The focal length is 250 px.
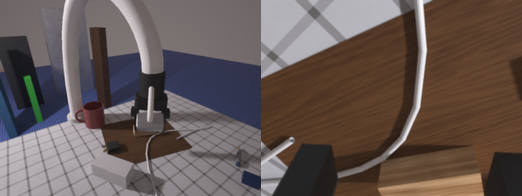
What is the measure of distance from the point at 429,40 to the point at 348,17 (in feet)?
0.180

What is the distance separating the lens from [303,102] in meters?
0.204

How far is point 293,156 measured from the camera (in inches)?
9.40

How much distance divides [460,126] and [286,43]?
14.6 centimetres

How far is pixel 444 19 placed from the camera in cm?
15.9

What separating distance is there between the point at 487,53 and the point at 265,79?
0.163 meters

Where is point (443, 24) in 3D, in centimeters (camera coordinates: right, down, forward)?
(3.4, -4.7, 16.0)

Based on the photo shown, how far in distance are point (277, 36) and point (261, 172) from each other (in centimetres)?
14.9

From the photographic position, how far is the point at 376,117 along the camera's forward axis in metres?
0.206

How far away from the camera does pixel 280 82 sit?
0.195 m

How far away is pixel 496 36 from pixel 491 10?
18 millimetres

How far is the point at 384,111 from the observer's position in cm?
20.2

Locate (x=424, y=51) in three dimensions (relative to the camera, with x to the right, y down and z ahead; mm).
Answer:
(22, -31, 166)

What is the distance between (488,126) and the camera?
0.664 feet

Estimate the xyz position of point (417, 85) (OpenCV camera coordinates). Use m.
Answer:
(0.019, -0.009, 0.181)

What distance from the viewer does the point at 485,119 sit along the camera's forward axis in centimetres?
19.9

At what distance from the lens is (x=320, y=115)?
0.209 metres

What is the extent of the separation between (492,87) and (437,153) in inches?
2.98
